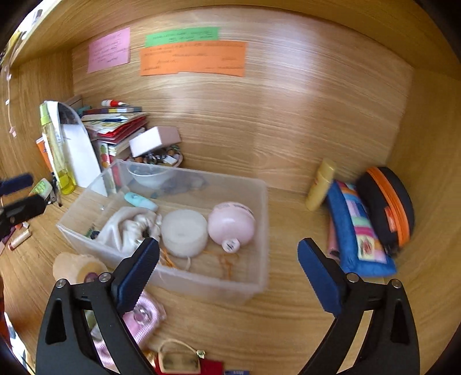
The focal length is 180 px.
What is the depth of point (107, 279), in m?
0.060
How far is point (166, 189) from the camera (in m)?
0.295
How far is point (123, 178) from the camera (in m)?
0.291
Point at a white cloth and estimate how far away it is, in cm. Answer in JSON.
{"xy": [126, 227], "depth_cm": 19.2}
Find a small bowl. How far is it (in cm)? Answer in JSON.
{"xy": [150, 172], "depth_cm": 27.5}
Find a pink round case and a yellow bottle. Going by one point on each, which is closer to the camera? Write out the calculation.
Pink round case: at (230, 222), depth ≈ 21.3 cm
Yellow bottle: at (320, 184), depth ≈ 28.1 cm
Comparison: 21.3 < 28.1
Closer: pink round case
